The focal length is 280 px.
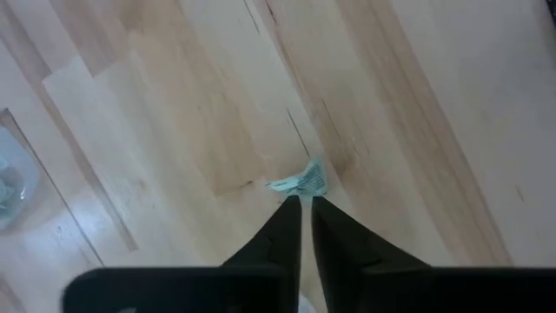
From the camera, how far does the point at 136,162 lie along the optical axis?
0.229 meters

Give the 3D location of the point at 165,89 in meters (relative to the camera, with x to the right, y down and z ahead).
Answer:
(-0.087, -0.052, 0.212)

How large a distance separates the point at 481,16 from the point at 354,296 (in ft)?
0.629

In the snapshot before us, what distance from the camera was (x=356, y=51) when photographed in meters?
0.185

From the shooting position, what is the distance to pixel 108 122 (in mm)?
226

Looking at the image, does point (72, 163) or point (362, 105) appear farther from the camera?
point (72, 163)

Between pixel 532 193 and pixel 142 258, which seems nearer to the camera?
pixel 532 193

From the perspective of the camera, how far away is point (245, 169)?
0.702 ft

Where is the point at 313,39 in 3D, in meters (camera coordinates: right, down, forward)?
(0.022, -0.080, 0.188)

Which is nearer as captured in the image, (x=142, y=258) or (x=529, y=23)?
(x=529, y=23)

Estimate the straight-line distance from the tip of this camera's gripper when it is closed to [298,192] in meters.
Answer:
0.091

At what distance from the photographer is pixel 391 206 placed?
7.95 inches

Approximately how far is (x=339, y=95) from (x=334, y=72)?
15 mm

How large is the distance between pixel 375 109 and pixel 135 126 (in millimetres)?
183

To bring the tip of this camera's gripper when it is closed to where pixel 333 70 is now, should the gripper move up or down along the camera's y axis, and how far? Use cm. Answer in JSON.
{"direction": "up", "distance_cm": 7.9}

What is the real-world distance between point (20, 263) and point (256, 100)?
286mm

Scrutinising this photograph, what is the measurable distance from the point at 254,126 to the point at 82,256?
0.207 metres

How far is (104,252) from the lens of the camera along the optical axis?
9.97 inches

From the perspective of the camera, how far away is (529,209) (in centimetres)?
18.8

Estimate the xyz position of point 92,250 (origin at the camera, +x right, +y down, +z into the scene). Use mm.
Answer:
(-172, 84, 255)

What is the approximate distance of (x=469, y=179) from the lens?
19.0cm

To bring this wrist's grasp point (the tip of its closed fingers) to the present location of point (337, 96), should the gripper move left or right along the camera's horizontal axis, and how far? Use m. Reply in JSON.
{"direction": "right", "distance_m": 0.029}

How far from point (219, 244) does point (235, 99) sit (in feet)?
0.387

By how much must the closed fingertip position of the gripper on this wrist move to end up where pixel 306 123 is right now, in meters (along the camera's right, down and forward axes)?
(0.008, -0.045, 0.090)

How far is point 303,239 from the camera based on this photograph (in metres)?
0.219
